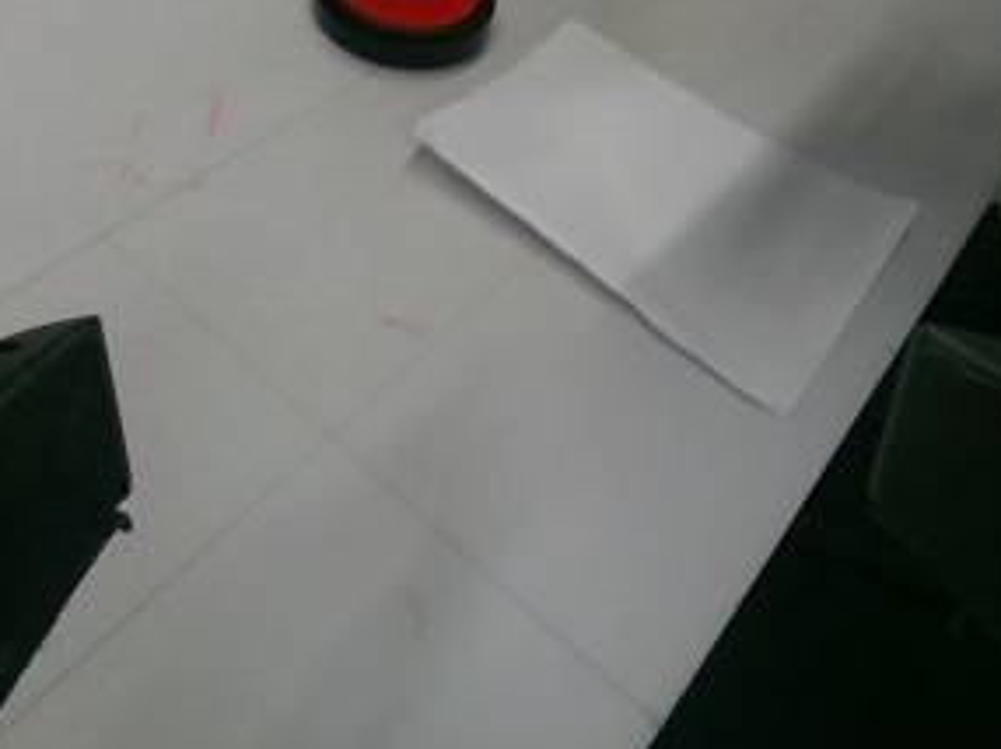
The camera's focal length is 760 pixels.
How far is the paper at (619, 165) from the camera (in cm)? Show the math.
True span ≈ 14.8 cm
Opposite edges: (492, 84), (852, 313)
Span in the image = sqrt((852 - 492)^2 + (313 - 84)^2) = 427 px
Distance from the camera = focal length * true span / span in the image = 760 * 14.8 / 427 = 26.3 cm
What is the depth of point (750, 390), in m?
0.228
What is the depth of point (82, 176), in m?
0.228
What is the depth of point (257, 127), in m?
0.250
